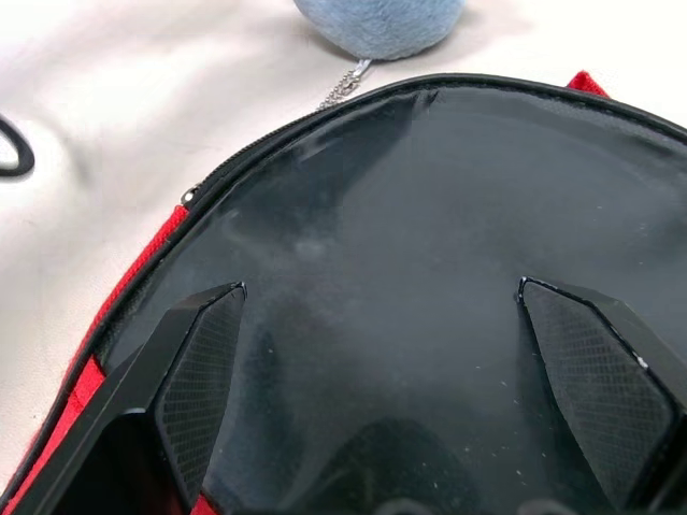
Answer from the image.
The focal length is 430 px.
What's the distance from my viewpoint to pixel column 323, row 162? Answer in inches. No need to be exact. 5 in
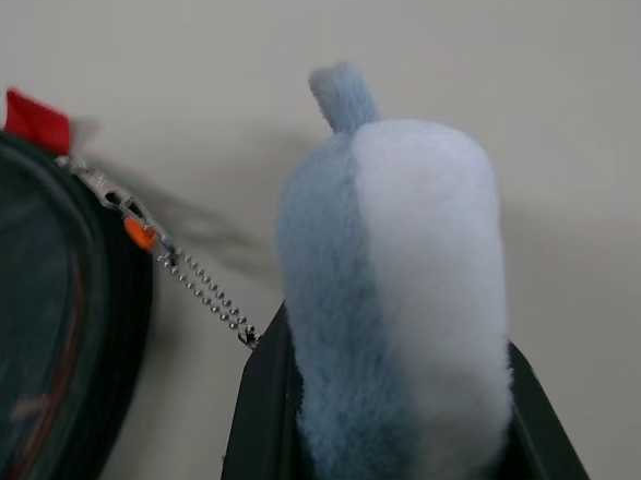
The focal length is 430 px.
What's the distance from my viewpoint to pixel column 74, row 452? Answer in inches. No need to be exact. 4 in
